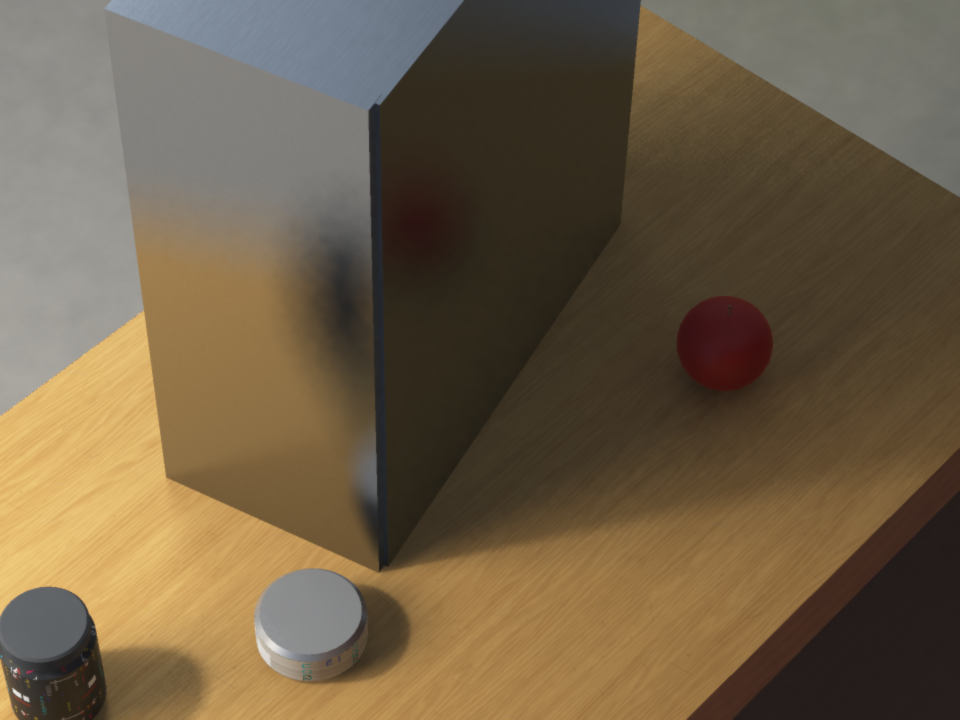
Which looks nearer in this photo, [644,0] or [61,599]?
[61,599]

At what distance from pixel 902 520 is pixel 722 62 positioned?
827 mm

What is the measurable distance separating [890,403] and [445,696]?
1.530 ft

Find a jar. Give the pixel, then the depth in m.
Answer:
(51,656), 1.720 m

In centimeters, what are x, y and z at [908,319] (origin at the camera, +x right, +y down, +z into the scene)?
(36.6, -3.5, 207.4)

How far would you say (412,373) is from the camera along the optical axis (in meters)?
1.77

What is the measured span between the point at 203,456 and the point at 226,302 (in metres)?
0.20

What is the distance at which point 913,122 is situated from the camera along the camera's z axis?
3.26 m

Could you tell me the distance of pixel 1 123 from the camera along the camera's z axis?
3223mm

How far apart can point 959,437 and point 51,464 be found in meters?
0.74

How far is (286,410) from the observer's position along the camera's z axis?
1.80m

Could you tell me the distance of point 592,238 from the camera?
207.4 centimetres

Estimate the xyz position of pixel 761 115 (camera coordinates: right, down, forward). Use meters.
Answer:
(0.259, -0.225, 2.232)

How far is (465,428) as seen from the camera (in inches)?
76.60

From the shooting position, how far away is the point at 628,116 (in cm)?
203.4

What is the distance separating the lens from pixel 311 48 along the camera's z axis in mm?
1550

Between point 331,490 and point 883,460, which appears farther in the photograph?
point 883,460
